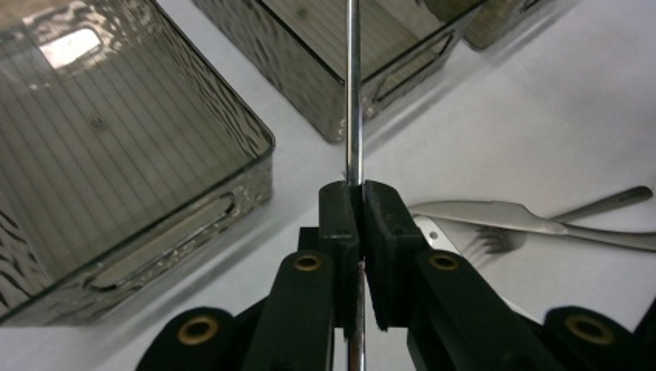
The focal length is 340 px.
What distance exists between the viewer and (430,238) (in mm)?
251

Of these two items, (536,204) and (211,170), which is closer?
(211,170)

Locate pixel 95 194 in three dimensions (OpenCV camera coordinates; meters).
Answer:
(-0.163, 0.006, 0.234)

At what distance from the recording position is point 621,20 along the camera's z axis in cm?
37.7

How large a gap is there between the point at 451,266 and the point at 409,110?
0.808ft

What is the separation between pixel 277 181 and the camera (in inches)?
10.08

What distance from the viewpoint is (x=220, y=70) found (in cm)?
28.9

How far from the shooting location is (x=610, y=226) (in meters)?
0.272

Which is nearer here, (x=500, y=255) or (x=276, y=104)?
(x=500, y=255)

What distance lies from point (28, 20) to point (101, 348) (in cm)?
27.9

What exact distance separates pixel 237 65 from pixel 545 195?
285mm

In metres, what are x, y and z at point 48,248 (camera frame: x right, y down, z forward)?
(-0.182, 0.041, 0.217)

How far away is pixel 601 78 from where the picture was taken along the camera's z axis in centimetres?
33.9

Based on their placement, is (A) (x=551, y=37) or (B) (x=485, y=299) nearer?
(B) (x=485, y=299)

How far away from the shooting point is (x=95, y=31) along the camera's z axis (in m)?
0.287

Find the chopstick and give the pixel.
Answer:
(353, 93)

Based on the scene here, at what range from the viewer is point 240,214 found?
0.226 m

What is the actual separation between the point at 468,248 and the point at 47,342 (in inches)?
11.14
